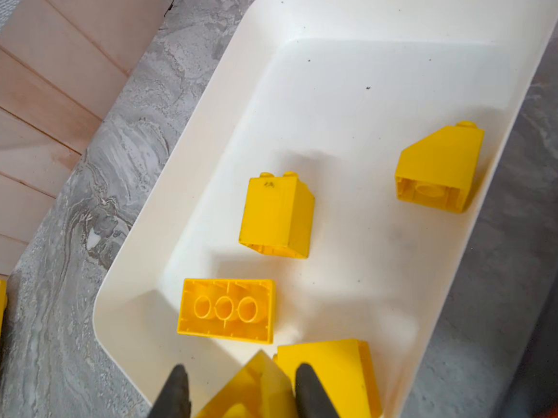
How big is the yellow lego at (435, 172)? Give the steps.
True span ≈ 3.9 cm
Opposite edges: (427, 206), (446, 126)
Span in pixels = √((446 − 427)² + (206 − 126)²) = 82 px
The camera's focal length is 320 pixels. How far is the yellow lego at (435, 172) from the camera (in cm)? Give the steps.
Distance = focal length × true span ÷ span in pixels = 320 × 3.9 ÷ 82 = 15.2 cm
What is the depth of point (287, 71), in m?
0.26
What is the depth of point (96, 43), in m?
0.43
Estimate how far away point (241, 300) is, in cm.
18.6
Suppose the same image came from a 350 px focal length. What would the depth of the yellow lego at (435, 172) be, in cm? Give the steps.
Distance = focal length × true span ÷ span in pixels = 350 × 3.9 ÷ 82 = 16.6 cm
